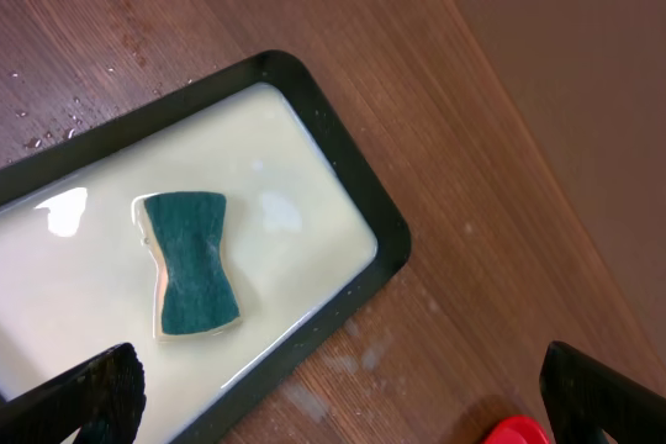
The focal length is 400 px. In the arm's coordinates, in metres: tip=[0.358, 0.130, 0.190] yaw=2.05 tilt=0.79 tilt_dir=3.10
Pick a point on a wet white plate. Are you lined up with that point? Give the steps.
Wet white plate: pixel (52, 265)
Where the gripper would land, going straight down: (213, 329)
Offset right in the image ~ -0.092 m
Offset up in the image ~ 0.035 m
Image right, in the arm's axes = (cos(yaw), sin(yaw)) = (cos(2.05), sin(2.05)) = (-0.461, 0.887)
Image up, in the arm's axes = (-sin(yaw), cos(yaw)) = (-0.887, -0.461)
Move = offset right * image right + offset up * image up = -0.092 * (-0.461, 0.887) + 0.035 * (-0.887, -0.461) = (0.011, -0.098) m
Target = tip + move = (0.358, 0.130) + (0.011, -0.098) = (0.369, 0.032) m
Length of the move = sqrt(0.011**2 + (-0.098)**2) = 0.099 m
Lined up (within 0.02 m)? 0.099 >= 0.02, so no
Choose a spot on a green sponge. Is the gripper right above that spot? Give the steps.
Green sponge: pixel (186, 211)
Where the gripper would land, going straight down: (213, 329)
Offset right in the image ~ -0.022 m
Offset up in the image ~ 0.071 m
Image right, in the arm's axes = (cos(yaw), sin(yaw)) = (cos(2.05), sin(2.05)) = (-0.461, 0.887)
Image up, in the arm's axes = (-sin(yaw), cos(yaw)) = (-0.887, -0.461)
Move = offset right * image right + offset up * image up = -0.022 * (-0.461, 0.887) + 0.071 * (-0.887, -0.461) = (-0.053, -0.052) m
Target = tip + move = (0.358, 0.130) + (-0.053, -0.052) = (0.305, 0.078) m
Length of the move = sqrt((-0.053)**2 + (-0.052)**2) = 0.074 m
Lined up (within 0.02 m)? 0.074 >= 0.02, so no
